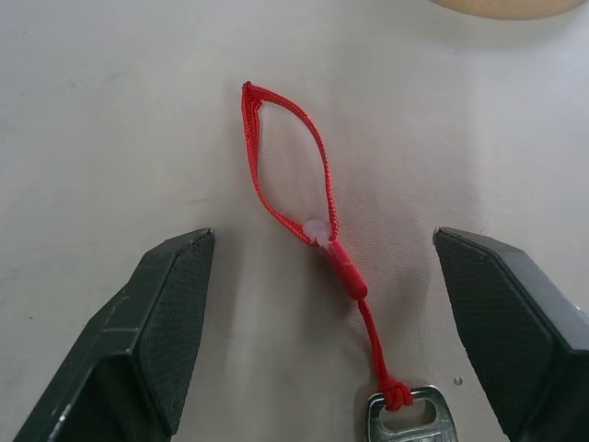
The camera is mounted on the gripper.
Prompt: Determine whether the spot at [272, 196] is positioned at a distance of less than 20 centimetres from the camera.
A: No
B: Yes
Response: B

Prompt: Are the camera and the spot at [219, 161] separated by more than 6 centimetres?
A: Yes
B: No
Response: A

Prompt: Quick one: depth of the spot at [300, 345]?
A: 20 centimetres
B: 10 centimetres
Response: B

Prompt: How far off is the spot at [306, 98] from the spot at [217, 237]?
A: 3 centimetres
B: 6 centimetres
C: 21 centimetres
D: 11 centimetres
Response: B

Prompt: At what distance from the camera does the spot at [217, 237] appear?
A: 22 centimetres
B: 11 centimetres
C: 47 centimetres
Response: B

